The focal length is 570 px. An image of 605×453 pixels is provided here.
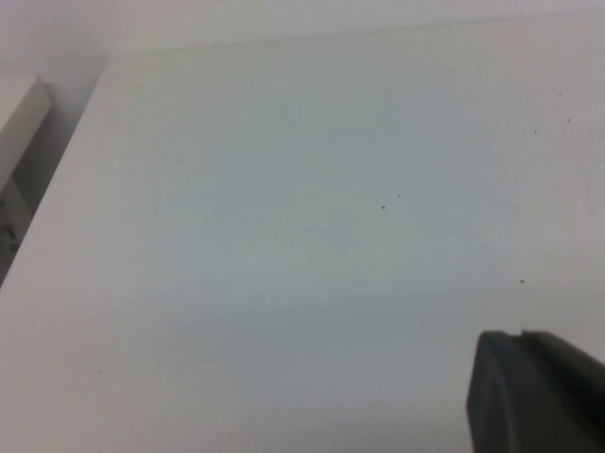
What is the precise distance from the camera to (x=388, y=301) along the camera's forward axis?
30.0 cm

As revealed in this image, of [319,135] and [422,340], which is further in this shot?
[319,135]

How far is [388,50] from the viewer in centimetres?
53.0

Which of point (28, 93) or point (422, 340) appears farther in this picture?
point (28, 93)

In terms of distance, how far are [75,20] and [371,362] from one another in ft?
1.46

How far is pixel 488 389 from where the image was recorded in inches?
4.11

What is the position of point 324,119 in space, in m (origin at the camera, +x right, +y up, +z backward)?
(0.022, 0.089, -0.444)

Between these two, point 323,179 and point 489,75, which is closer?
point 323,179

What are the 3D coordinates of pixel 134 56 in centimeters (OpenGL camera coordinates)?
(-15.6, 17.2, -55.6)

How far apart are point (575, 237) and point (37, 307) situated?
0.30 m

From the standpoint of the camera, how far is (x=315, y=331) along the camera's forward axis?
28.9 centimetres

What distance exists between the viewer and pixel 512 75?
478 millimetres

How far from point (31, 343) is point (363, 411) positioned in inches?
6.75

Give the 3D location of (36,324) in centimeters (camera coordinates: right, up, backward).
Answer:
(-13.7, -4.8, -30.5)

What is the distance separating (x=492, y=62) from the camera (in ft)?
1.63

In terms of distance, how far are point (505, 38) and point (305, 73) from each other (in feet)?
0.62

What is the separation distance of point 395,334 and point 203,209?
6.06 inches

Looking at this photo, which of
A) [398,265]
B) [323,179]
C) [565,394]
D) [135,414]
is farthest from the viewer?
[323,179]

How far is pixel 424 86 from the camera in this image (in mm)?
473

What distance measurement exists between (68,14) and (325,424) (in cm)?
46.2

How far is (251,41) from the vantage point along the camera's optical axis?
56.1 cm

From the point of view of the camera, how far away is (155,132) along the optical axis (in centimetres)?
44.7

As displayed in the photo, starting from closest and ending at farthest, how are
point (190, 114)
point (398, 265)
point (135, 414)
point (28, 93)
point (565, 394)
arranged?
point (565, 394)
point (135, 414)
point (398, 265)
point (190, 114)
point (28, 93)
